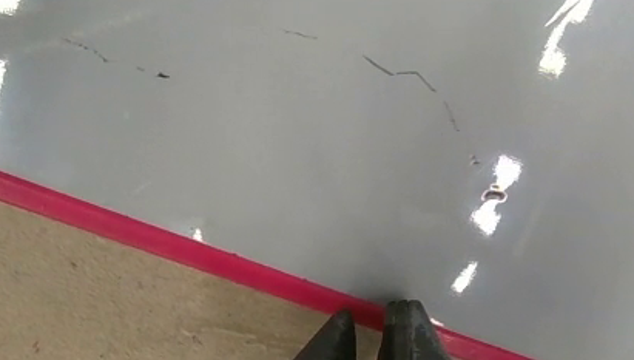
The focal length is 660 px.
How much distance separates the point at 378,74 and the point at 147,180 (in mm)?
52

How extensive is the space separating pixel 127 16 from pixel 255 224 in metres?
0.05

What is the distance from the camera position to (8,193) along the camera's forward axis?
0.14 m

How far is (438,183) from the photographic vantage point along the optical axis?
14.2cm

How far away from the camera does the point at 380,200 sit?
0.469 ft

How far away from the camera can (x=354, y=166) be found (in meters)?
0.14

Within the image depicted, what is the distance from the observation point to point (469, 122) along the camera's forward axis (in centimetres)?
13.8

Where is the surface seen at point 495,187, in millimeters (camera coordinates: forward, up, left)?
(143, -2, -40)

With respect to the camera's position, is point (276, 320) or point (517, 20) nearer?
point (517, 20)

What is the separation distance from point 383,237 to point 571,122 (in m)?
0.05

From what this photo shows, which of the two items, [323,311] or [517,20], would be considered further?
[323,311]

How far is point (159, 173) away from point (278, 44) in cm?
3.6

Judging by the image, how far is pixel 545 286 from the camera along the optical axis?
0.15 metres

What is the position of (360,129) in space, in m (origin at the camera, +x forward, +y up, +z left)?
(0.138, 0.010, -0.009)

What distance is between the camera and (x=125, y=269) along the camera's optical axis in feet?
0.49

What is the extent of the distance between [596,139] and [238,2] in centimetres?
8.1

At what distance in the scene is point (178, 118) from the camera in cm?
13.7

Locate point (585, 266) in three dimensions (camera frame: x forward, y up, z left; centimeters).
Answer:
(14.9, -2.0, -6.4)

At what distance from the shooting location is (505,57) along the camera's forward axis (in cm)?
13.4

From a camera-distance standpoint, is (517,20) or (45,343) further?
(45,343)

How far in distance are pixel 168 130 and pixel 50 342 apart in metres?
0.06
